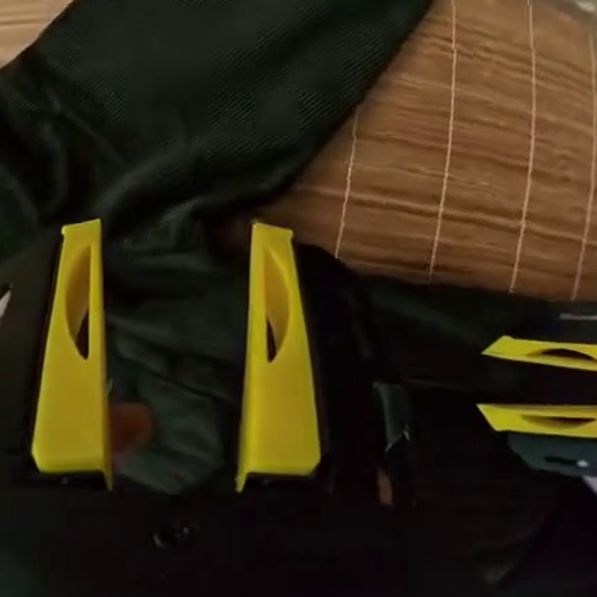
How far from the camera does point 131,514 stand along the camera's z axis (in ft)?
0.16

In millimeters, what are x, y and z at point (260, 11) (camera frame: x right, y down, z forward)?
(-9, -134, 149)

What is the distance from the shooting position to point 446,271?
0.20m

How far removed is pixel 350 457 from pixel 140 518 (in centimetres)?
4.0

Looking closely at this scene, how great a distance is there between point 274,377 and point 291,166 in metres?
0.12

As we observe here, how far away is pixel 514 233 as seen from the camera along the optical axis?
195 millimetres

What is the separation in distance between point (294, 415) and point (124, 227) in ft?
0.43

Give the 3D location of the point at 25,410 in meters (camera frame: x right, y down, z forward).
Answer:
(-0.050, 0.024, 0.059)

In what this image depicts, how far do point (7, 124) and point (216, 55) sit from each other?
11.7 cm

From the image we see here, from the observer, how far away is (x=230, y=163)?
0.16m

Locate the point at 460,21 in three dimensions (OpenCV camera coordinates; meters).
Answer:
(0.098, -0.137, 0.167)

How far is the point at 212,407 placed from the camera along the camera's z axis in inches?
7.43

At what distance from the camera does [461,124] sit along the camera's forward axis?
0.18 metres

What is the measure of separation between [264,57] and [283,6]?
29mm

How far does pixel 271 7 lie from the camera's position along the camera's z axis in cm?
14.9

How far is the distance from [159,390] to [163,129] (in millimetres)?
131

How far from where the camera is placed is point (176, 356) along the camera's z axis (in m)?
0.18

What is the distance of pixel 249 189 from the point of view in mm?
170
